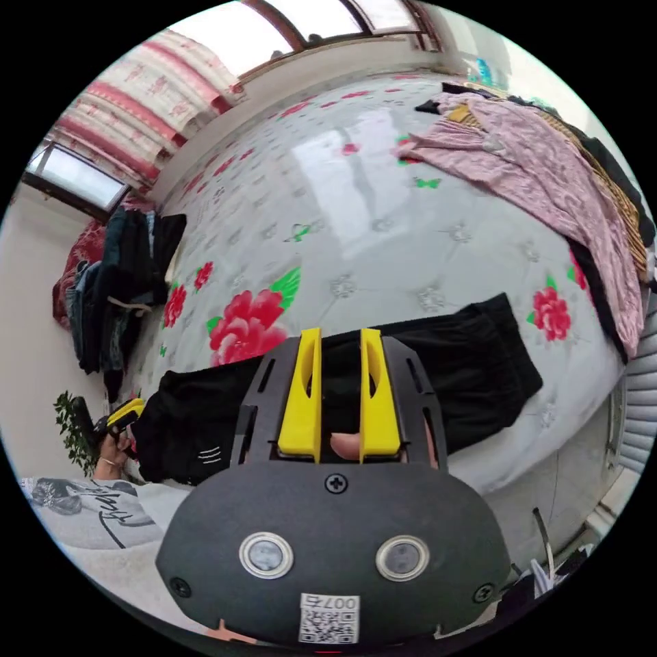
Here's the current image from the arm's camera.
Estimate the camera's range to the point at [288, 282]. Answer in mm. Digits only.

282

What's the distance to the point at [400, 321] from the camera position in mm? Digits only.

211

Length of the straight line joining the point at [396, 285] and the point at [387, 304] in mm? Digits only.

27

